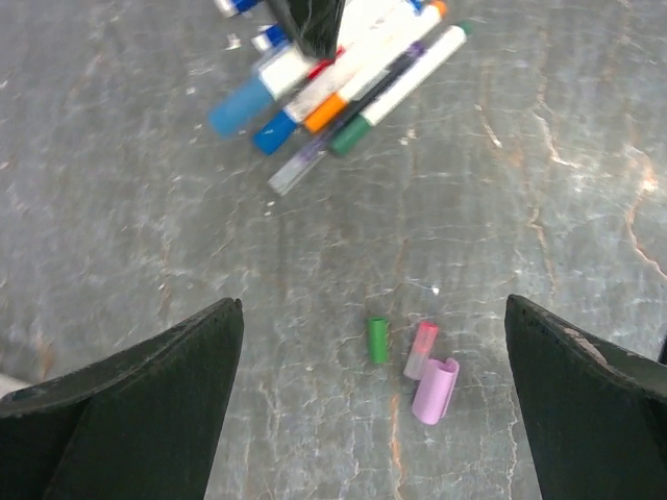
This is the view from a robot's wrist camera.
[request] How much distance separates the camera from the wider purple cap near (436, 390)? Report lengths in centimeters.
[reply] About 29.4 cm.
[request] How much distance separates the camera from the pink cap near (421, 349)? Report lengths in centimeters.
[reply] About 30.7 cm.
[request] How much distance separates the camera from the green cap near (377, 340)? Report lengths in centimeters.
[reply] About 31.0 cm.
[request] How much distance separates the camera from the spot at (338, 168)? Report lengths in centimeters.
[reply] About 32.0 cm.
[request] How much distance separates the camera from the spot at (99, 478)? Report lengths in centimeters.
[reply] About 7.7 cm.
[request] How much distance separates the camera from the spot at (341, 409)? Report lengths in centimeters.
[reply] About 32.5 cm.
